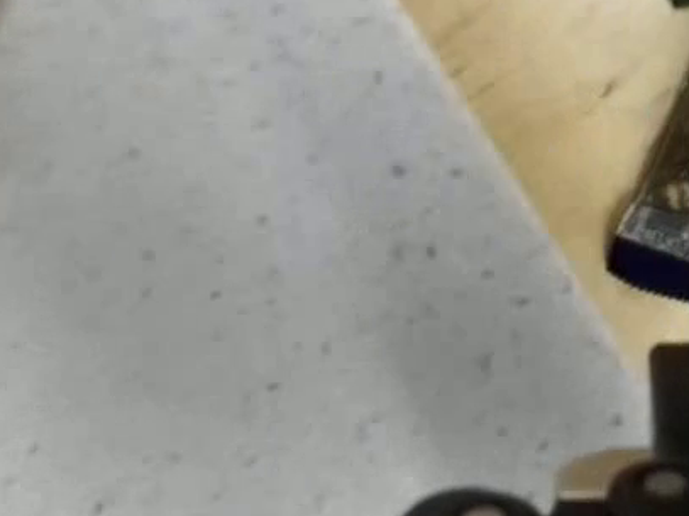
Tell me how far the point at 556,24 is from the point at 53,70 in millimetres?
186

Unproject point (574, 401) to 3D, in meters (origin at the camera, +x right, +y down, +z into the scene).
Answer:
(0.045, 0.029, 0.242)

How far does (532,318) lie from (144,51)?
0.284ft

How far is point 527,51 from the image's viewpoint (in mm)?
382

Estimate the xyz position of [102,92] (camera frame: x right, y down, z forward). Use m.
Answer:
(-0.042, -0.030, 0.240)

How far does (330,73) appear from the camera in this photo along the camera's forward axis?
0.24 metres

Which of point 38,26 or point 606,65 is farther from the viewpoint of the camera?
point 606,65

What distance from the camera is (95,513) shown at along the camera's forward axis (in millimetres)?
254

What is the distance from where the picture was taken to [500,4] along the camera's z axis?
0.38 meters

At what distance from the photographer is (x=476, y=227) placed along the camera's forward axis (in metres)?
0.24

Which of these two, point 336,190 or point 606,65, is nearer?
point 336,190

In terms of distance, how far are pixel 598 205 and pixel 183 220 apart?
18.2 centimetres

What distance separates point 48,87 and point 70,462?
71 mm

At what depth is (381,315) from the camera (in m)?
0.24

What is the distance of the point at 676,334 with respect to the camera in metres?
0.39

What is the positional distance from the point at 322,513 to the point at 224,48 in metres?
0.09

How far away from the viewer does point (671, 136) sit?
0.37 metres

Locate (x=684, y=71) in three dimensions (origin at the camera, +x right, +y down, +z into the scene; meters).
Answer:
(0.106, -0.059, 0.378)

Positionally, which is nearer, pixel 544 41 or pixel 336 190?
pixel 336 190

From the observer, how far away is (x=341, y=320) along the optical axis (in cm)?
24.3
